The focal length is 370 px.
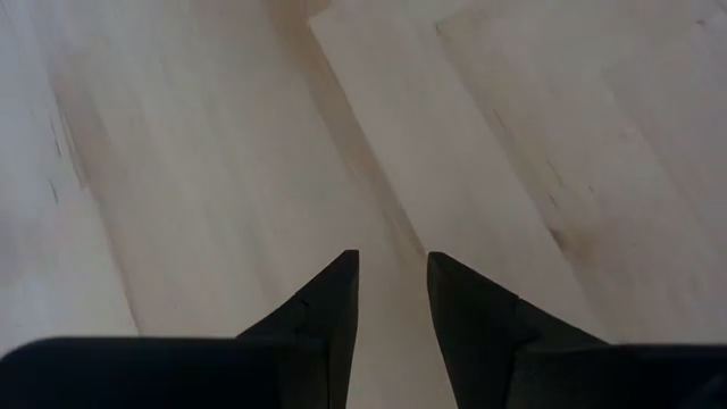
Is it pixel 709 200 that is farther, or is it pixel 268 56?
pixel 268 56

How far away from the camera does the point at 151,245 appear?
0.18m

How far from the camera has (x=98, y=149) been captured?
0.19 m

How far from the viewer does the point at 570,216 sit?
0.461ft

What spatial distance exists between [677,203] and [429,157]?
92 mm

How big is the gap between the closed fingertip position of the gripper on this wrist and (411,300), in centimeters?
4.5

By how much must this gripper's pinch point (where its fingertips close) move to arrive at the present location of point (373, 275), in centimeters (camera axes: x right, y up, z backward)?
(-0.7, -0.9, -4.4)

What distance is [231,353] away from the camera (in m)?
0.04

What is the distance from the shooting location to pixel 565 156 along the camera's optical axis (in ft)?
0.47

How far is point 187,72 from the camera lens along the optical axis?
182 mm

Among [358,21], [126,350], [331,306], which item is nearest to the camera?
[126,350]

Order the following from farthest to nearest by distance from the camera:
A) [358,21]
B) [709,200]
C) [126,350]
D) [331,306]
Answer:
[358,21] > [709,200] > [331,306] > [126,350]

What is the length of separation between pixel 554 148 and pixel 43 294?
9.88 inches

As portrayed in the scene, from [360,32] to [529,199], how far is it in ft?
0.34

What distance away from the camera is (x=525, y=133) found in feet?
0.48

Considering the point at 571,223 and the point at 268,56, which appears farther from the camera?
the point at 268,56

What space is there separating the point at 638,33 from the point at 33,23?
0.30m

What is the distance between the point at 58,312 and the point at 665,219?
0.895ft

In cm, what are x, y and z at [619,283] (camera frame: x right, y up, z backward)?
(9.4, -2.8, -13.5)

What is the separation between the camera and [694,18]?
0.14m

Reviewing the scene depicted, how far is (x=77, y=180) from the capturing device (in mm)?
188

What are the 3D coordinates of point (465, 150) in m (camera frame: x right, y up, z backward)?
(0.041, 0.024, -0.151)

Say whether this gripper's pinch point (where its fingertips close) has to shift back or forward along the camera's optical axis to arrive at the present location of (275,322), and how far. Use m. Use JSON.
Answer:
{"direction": "back", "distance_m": 0.045}

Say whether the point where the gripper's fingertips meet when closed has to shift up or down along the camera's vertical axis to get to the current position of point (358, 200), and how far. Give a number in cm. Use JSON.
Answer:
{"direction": "up", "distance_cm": 2.2}

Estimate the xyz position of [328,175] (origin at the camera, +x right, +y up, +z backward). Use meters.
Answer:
(-0.016, 0.014, -0.162)

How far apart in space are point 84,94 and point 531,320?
23.4 cm

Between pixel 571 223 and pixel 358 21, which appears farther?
pixel 358 21
